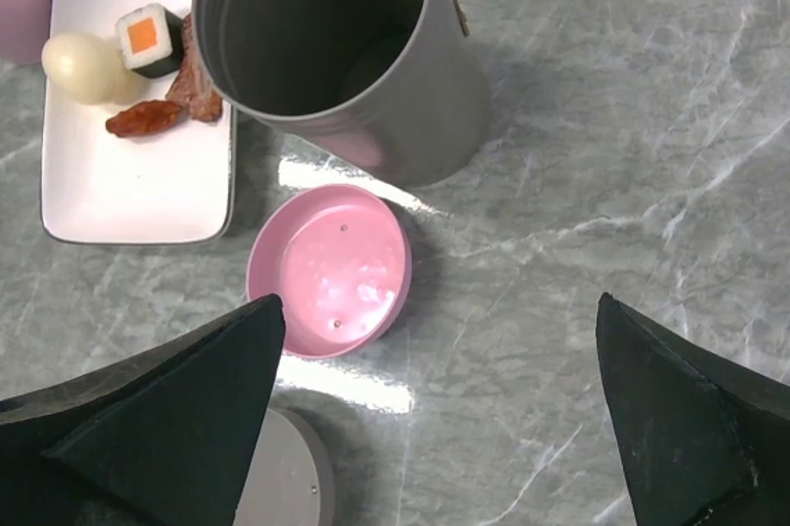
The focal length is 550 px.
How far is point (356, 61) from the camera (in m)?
0.364
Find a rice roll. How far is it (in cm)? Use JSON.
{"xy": [149, 32], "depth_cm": 37.7}
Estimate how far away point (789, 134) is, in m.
0.320
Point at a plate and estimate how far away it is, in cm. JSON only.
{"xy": [156, 189], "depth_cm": 39.2}
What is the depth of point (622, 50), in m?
0.343
